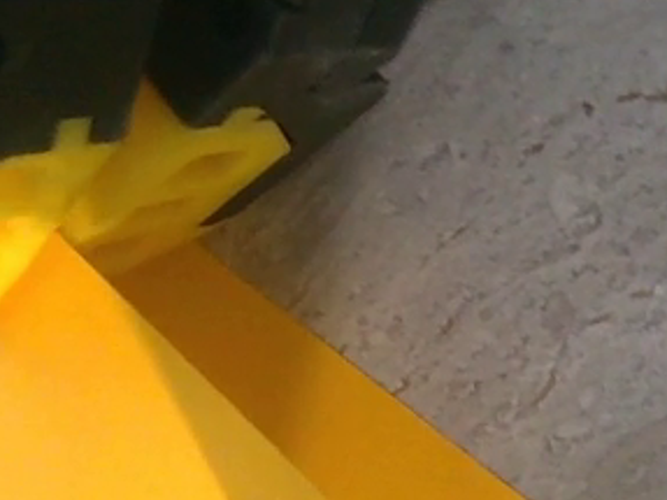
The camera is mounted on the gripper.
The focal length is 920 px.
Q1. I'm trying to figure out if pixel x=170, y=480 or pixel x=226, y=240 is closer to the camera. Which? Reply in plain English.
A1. Looks like pixel x=170, y=480.

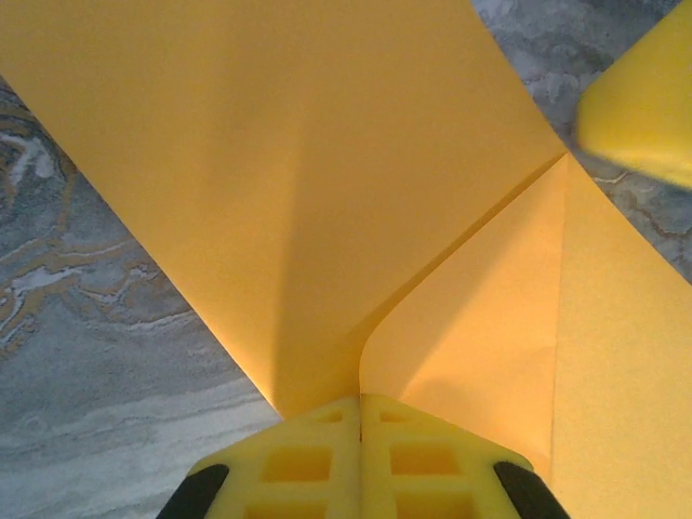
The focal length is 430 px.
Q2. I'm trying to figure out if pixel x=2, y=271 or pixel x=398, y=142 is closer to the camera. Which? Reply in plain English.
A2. Looks like pixel x=2, y=271.

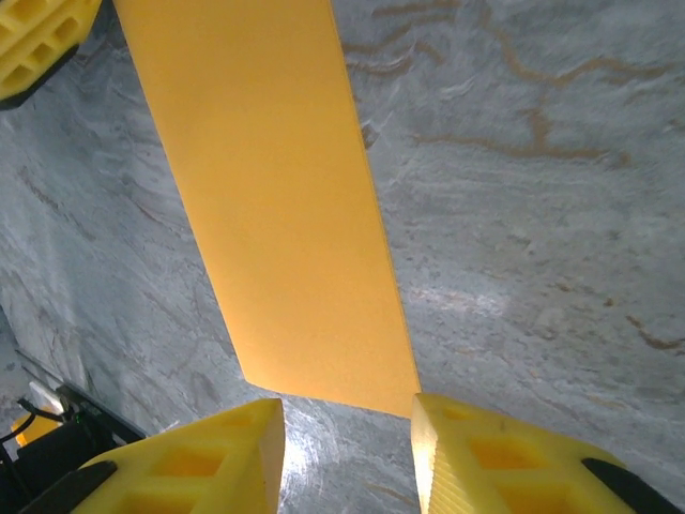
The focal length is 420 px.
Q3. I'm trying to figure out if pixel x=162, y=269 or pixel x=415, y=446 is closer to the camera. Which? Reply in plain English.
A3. Looks like pixel x=415, y=446.

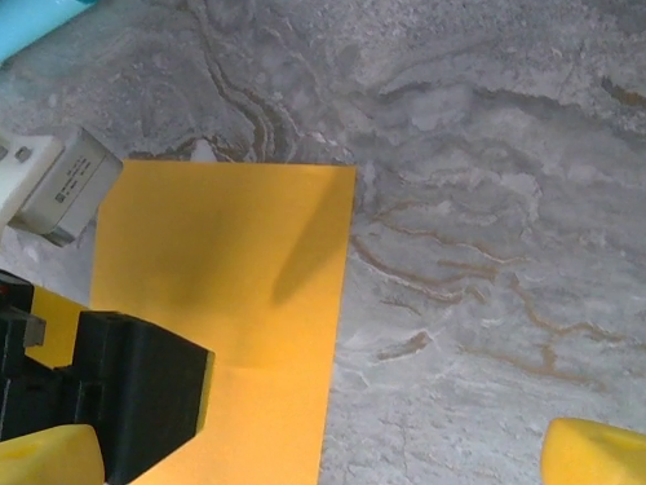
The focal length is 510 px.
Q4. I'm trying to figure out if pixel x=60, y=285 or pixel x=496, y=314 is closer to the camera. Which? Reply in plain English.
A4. Looks like pixel x=496, y=314.

